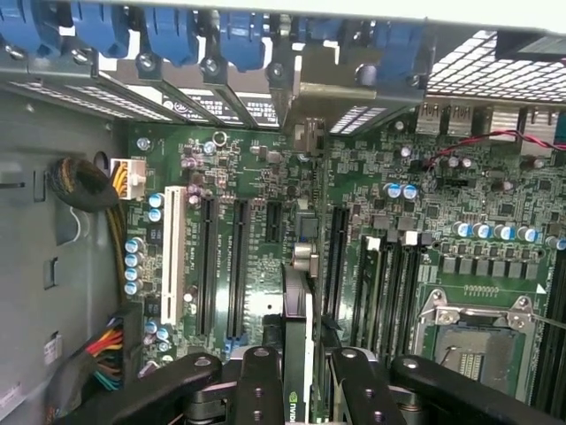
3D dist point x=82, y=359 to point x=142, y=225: 8.2 cm
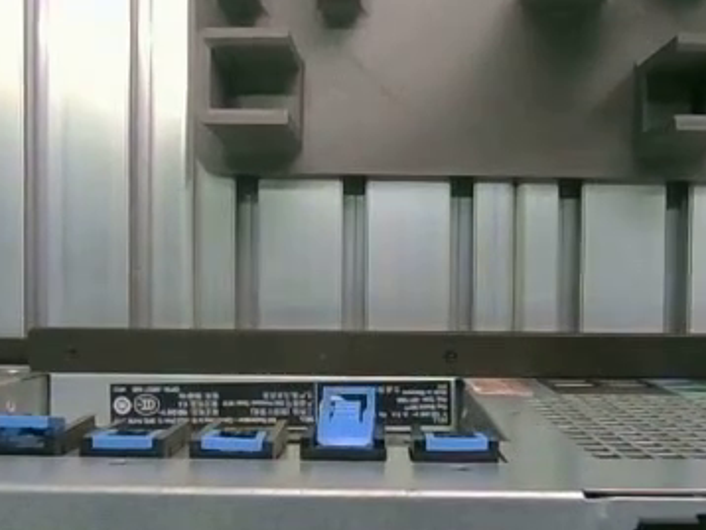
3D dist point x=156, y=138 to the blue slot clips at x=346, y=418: 17.7 cm
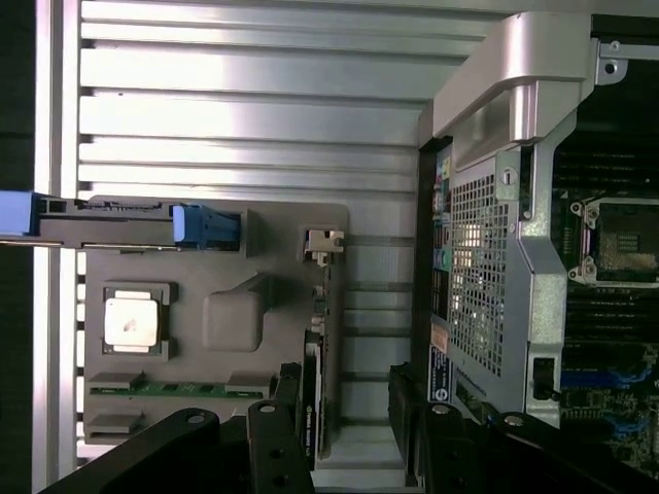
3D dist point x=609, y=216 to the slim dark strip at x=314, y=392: 28.2 cm
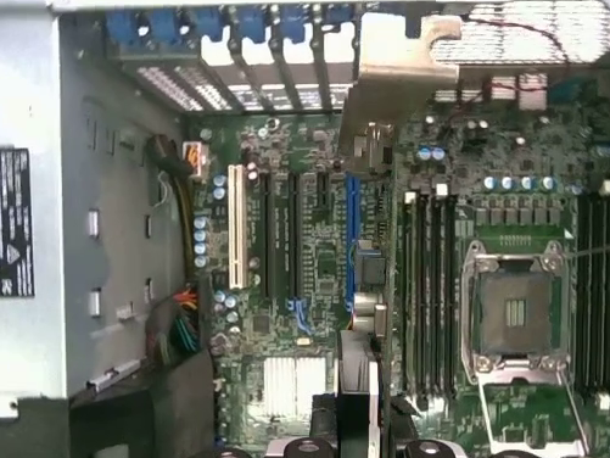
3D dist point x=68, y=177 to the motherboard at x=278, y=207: 15.6 cm
